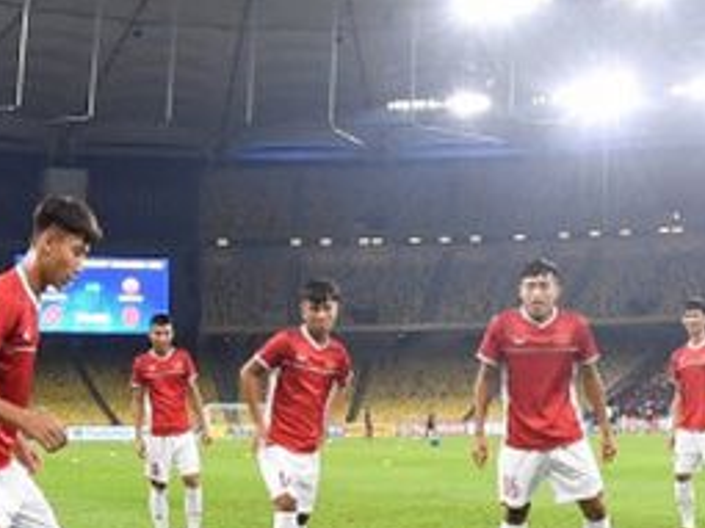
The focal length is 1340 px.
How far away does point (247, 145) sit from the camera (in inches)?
2764

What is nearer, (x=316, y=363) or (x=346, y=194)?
(x=316, y=363)

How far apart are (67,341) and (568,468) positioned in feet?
204

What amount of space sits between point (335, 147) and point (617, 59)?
21108 millimetres

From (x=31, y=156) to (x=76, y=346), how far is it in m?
9.77

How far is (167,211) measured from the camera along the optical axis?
229 feet

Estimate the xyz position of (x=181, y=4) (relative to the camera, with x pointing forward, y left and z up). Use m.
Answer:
(50.43, 6.18, 9.47)

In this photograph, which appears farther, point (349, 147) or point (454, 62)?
point (349, 147)

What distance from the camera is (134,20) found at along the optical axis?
51433 millimetres

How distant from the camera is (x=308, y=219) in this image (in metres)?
71.7

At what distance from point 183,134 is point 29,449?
6159 cm

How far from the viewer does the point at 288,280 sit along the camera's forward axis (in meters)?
70.0

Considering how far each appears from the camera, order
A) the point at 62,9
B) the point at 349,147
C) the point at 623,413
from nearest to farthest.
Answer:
the point at 62,9, the point at 623,413, the point at 349,147

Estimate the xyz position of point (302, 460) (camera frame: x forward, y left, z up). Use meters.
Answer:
(10.23, 0.37, -1.49)

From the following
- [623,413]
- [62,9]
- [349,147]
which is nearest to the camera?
[62,9]

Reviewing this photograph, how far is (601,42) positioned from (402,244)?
70.6 ft

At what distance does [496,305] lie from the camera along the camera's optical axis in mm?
65972

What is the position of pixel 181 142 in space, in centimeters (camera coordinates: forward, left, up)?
(6913, 852, 609)

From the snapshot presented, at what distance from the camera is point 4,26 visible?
5101 centimetres

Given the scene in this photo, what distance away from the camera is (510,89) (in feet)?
181

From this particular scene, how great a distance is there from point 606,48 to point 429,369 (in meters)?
20.9

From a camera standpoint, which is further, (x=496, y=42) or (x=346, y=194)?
(x=346, y=194)

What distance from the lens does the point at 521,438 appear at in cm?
924
